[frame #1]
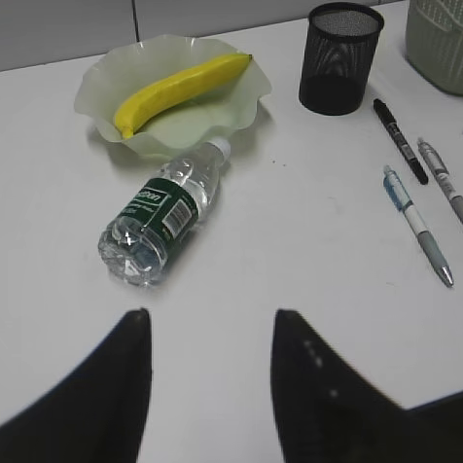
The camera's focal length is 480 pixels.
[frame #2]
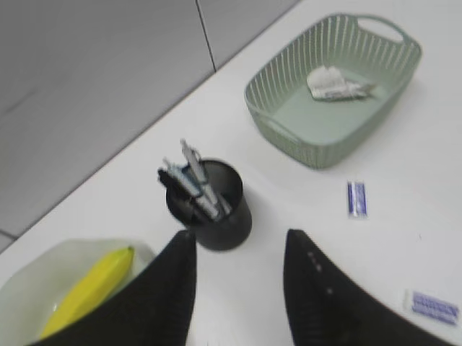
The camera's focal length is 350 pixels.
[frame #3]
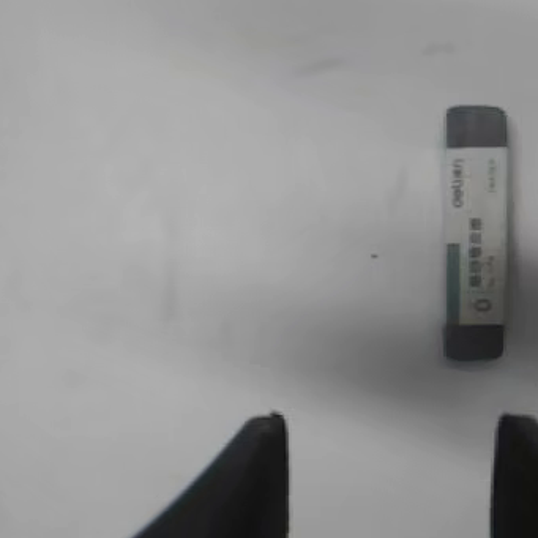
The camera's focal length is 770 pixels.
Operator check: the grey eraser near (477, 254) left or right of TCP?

Right

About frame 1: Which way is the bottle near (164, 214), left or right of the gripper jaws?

Left

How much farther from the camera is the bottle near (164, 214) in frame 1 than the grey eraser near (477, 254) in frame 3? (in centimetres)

19.1 cm

